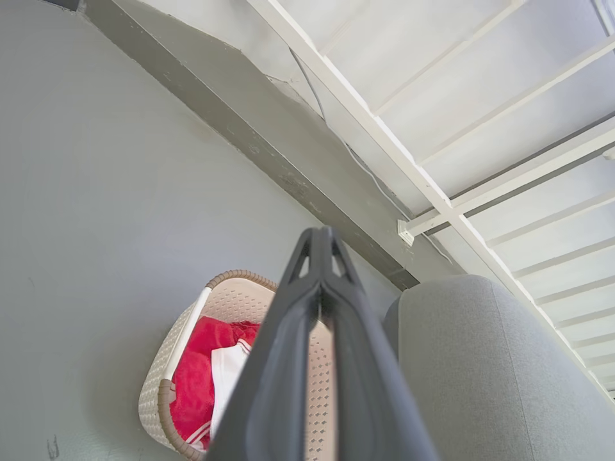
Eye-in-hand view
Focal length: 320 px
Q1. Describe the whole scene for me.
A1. A gripper points down over a smooth grey floor, with a cream woven-look basket holding red and white cloth below it. A grey upholstered piece sits at the lower right. White bars run along the upper right beside a low grey ledge, with a thin cable lying along it.

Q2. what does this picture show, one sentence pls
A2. A wrist-camera view of a dark grey gripper above a cream basket with red and white fabric in it, on a grey floor next to white bars.

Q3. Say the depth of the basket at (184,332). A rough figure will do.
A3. 34 cm

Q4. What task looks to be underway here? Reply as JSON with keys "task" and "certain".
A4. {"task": "handling cloth in a basket, either picking it up or putting it in", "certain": false}

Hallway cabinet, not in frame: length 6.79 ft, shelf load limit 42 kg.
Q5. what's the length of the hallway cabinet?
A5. The hallway cabinet is 6.79 ft long.

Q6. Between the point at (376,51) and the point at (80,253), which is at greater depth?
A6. The point at (376,51)

